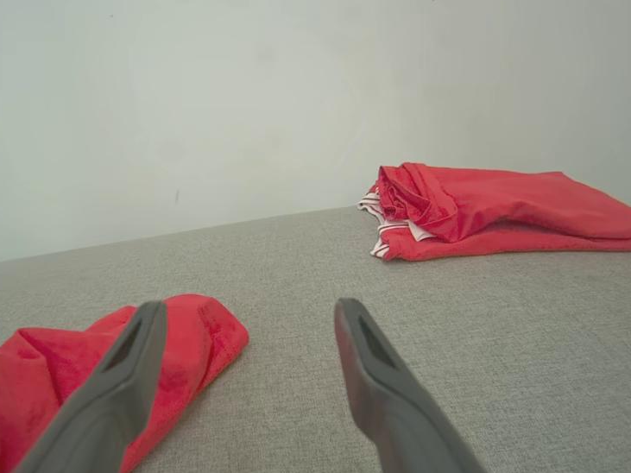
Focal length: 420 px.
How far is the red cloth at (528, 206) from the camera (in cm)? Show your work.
True size ~ 19.8 cm
Edge pixels: (384, 213), (621, 202)
Apparent size = sqrt((621 - 384)**2 + (213 - 202)**2) = 237 px
Depth = focal length * true size / apparent size = 420 * 19.8 / 237 = 35.1 cm
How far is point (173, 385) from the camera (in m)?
0.215
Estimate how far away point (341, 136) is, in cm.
59.8
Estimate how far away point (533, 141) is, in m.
0.601
